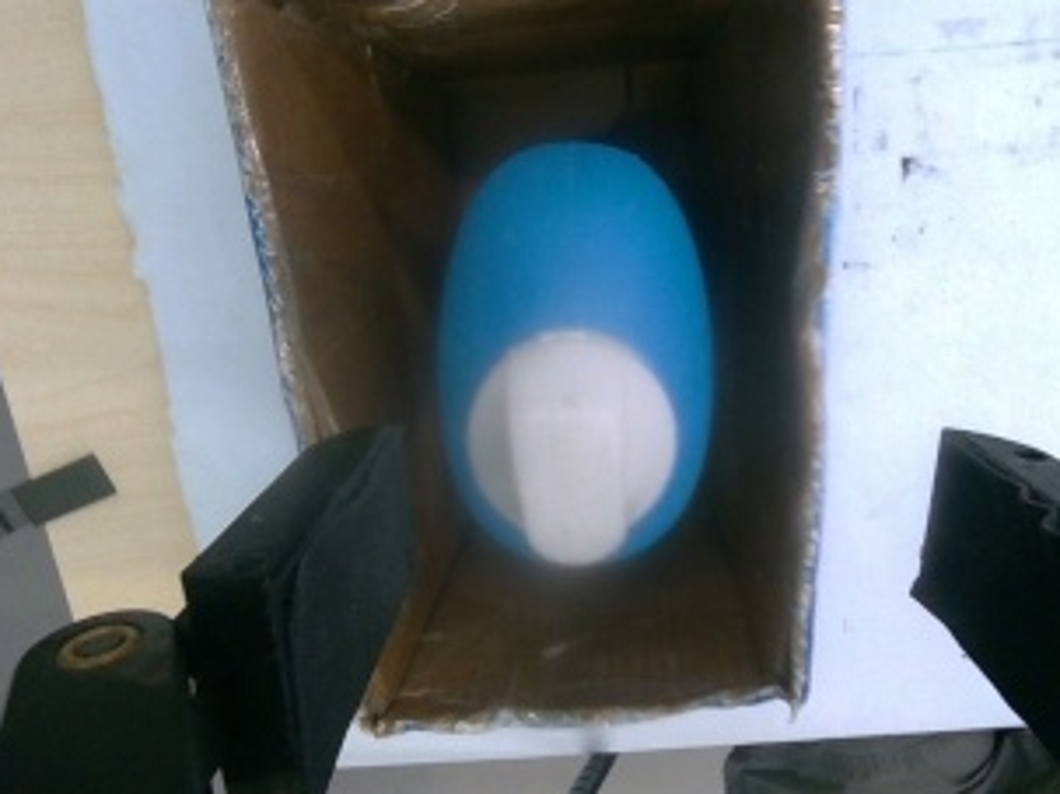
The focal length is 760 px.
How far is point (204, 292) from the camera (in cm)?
30.9
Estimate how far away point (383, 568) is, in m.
0.091
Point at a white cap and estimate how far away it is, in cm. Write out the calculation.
Pixel: (568, 410)
Edges: (498, 365), (646, 513)
Size in pixels = sqrt((646 - 498)**2 + (513 - 365)**2) = 209 px
Actual size ~ 3.2 cm
Distance = focal length * actual size / size in pixels = 760 * 3.2 / 209 = 11.6 cm
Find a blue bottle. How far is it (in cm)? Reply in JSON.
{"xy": [575, 323], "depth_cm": 12.7}
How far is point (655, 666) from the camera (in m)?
0.179
